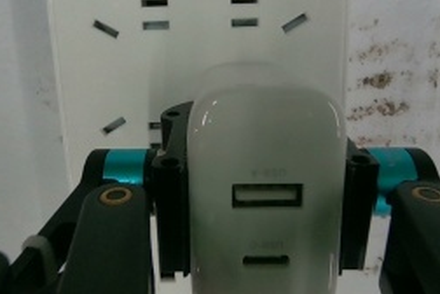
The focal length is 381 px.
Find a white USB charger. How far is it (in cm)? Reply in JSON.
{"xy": [267, 200], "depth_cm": 7.7}
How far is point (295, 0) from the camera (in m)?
0.107
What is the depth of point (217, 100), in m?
0.074
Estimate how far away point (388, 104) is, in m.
0.142
